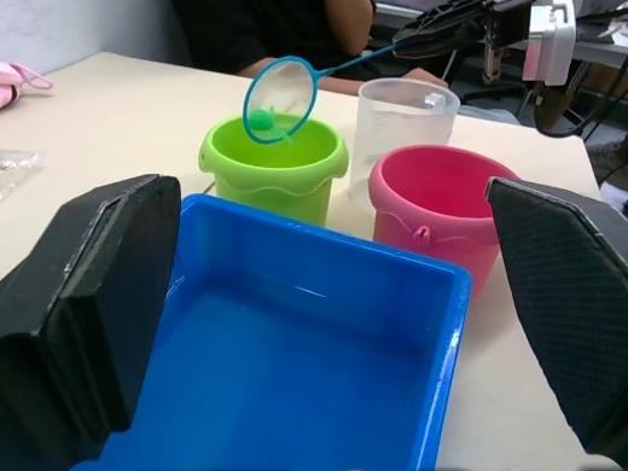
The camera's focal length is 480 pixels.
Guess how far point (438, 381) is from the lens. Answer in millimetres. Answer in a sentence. The camera sees point (438, 381) at a depth of 233 mm.
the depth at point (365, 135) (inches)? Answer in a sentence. From where the picture was taken, point (365, 135) is about 17.3 in away.
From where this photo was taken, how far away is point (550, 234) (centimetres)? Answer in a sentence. From where the picture was taken, point (550, 234) is about 7.8 cm away.
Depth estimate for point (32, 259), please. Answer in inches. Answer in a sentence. Point (32, 259) has a depth from the camera of 2.5 in.
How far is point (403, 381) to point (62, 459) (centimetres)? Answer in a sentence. A straight line from point (403, 381) to point (62, 459) would be 26.1 cm long.
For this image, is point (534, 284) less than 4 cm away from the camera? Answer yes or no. no
